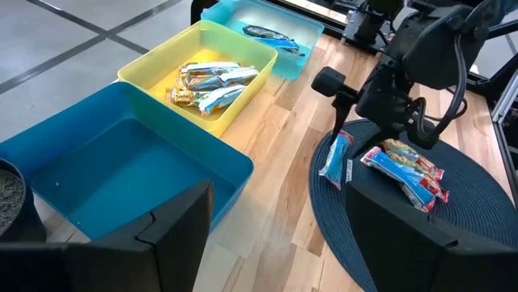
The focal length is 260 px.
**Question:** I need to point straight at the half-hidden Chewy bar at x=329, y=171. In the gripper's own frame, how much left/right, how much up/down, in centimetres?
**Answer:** right by 10.1 cm and down by 12.5 cm

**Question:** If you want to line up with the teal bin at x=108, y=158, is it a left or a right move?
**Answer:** left

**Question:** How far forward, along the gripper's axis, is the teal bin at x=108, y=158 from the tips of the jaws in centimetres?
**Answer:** approx. 25.9 cm

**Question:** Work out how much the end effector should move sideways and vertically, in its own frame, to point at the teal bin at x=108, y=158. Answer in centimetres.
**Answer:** left by 23.5 cm and down by 9.0 cm

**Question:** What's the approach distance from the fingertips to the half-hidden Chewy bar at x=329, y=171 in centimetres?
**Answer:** approx. 29.0 cm

